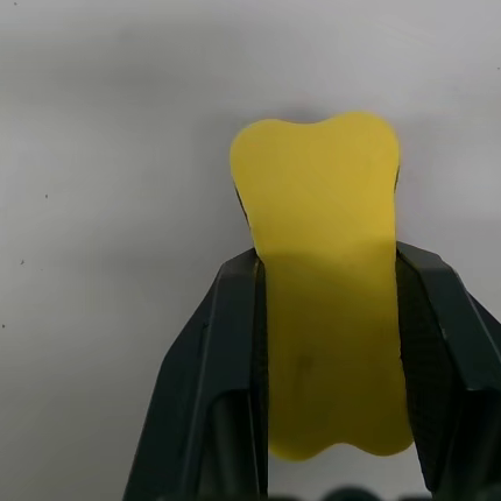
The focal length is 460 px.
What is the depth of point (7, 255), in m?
0.113
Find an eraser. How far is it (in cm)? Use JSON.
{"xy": [322, 281], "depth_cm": 8.7}
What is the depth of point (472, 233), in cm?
11.5
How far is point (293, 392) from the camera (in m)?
0.085
